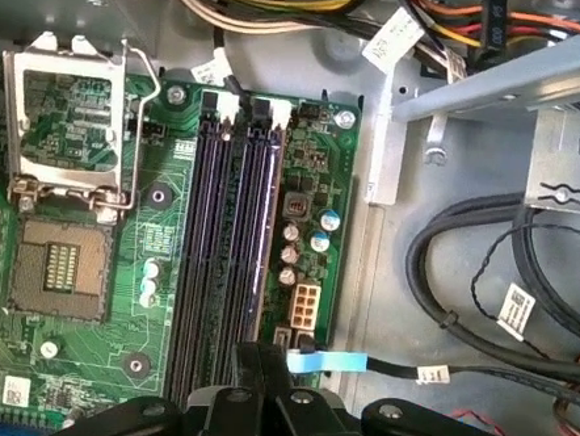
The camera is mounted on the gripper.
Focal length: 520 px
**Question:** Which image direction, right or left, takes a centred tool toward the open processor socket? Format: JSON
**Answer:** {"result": "left"}

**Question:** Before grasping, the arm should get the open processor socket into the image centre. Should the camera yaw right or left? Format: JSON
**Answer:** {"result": "left"}

